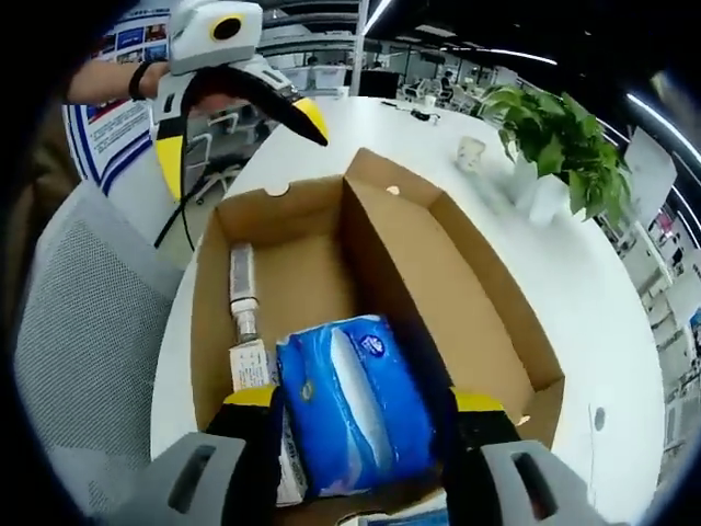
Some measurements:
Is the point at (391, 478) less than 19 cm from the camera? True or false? true
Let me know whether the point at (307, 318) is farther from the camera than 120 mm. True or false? true
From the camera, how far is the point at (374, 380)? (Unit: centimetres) 14.7 cm
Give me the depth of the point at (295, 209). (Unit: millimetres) 249 mm
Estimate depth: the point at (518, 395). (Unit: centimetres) 15.5 cm
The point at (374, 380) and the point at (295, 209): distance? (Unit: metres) 0.200 m
